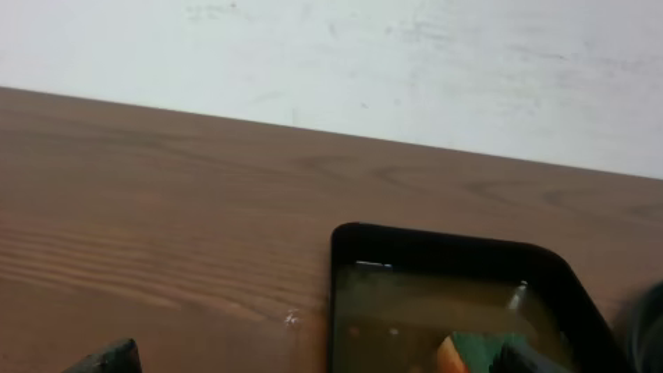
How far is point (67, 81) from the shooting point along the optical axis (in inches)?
23.56

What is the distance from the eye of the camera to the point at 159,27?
557 millimetres

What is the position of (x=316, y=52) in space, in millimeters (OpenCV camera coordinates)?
(-19, -165, 562)

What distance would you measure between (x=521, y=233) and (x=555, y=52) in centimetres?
23.7

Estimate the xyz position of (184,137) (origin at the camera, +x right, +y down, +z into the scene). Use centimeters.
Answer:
(-17.8, -6.0, 54.5)

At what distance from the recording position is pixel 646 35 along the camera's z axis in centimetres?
53.5

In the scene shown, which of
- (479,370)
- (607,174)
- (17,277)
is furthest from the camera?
(607,174)

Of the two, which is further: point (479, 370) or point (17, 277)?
point (17, 277)

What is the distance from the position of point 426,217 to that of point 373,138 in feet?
0.613

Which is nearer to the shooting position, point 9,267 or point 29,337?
point 29,337

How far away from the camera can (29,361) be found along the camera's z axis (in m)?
0.259

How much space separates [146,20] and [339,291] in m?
0.422

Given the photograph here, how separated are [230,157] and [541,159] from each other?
41.0 cm

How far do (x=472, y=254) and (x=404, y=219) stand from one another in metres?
0.102

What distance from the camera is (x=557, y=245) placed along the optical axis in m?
0.448

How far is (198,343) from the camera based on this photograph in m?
0.288

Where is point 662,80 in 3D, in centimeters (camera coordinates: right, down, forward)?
(39.9, -12.8, 55.9)

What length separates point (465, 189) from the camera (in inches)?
20.67

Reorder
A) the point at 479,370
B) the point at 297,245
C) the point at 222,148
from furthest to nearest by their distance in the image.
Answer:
the point at 222,148 → the point at 297,245 → the point at 479,370

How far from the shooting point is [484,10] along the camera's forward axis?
53.0 cm

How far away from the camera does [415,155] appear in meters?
0.588

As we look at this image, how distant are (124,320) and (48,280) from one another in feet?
0.239
